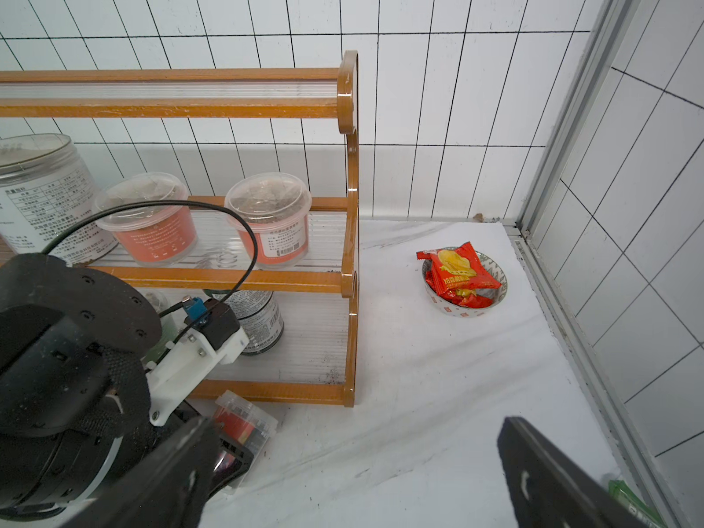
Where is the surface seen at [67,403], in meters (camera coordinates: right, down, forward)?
(-0.141, 0.065, 0.150)

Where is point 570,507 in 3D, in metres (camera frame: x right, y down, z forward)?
(0.051, 0.053, 0.067)

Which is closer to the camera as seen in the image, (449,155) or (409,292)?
(409,292)

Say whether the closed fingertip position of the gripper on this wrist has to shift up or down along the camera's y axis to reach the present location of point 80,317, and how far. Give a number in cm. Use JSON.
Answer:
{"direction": "up", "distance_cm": 2.6}

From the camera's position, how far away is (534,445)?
8.0 centimetres

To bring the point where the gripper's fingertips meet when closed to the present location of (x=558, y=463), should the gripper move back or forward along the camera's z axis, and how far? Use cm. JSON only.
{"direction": "back", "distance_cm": 2.2}

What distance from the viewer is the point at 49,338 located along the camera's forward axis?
0.142 metres

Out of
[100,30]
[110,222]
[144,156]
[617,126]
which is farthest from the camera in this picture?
[144,156]

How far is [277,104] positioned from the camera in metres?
0.212

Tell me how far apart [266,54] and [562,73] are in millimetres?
473

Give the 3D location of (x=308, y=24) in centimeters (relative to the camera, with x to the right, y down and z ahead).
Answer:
(-6.5, -33.8, 44.9)

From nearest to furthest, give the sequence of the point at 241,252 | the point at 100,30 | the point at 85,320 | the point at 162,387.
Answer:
the point at 85,320
the point at 162,387
the point at 241,252
the point at 100,30

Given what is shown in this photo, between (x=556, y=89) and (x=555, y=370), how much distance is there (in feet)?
1.359

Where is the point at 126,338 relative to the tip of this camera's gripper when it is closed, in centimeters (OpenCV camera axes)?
(-12.5, -1.3, 6.9)

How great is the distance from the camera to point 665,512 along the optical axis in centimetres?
29.4

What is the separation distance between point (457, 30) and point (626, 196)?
0.322 meters

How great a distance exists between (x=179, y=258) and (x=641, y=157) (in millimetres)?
556

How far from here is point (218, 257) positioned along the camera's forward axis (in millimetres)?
313

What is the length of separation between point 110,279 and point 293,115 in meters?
0.152

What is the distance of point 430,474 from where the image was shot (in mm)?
304

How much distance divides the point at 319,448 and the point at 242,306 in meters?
0.168

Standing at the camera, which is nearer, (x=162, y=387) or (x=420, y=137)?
(x=162, y=387)

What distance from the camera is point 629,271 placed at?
378mm

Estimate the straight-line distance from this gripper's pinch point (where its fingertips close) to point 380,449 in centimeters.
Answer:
26.7

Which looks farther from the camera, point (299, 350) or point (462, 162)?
point (462, 162)

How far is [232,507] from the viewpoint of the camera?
11.48 inches

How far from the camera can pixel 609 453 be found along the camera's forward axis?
1.020 feet
